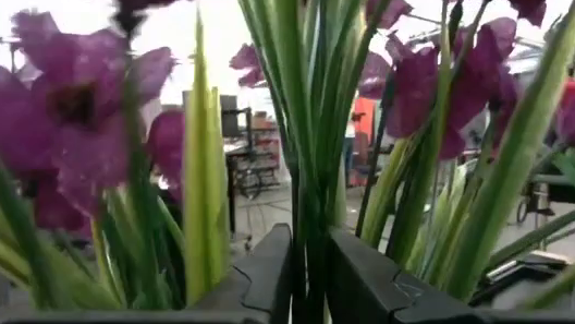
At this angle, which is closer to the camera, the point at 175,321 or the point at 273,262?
the point at 175,321

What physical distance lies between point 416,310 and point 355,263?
0.066ft

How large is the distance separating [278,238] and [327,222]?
0.02 meters

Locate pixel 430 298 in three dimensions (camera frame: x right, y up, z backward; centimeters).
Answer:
(2.5, -2.4, -6.2)

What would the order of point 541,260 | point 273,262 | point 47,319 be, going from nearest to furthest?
1. point 47,319
2. point 273,262
3. point 541,260

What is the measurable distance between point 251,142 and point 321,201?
3.22 m

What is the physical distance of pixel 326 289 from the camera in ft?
0.32

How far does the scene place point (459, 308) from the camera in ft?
0.19

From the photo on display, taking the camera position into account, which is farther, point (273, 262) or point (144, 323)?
point (273, 262)

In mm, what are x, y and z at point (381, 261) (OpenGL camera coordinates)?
(21, -22, -78)

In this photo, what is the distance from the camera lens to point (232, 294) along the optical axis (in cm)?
6.2

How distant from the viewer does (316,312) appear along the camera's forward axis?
0.326 feet

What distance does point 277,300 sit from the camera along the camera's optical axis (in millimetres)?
64

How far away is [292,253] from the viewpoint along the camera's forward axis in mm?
90

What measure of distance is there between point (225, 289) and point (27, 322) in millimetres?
35

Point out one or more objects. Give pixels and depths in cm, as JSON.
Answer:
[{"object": "thin green stem", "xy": [307, 238], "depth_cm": 10.0}]

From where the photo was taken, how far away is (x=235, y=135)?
3.31 metres

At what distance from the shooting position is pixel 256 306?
0.191 ft
